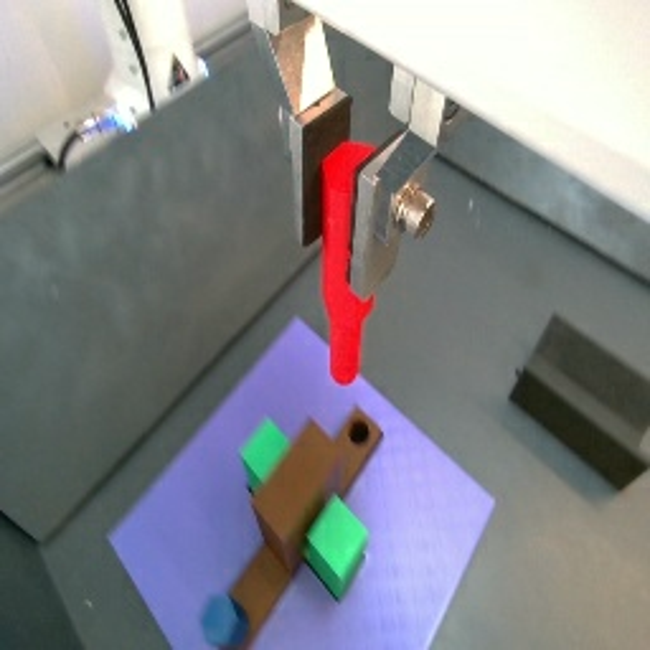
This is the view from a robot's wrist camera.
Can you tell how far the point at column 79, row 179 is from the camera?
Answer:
approximately 0.389 metres
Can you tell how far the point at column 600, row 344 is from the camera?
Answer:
approximately 0.423 metres
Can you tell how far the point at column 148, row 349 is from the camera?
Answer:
approximately 0.426 metres
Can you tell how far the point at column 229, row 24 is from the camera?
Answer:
approximately 0.945 metres
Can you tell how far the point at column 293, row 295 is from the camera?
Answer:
approximately 0.514 metres
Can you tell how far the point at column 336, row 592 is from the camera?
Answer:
approximately 0.291 metres
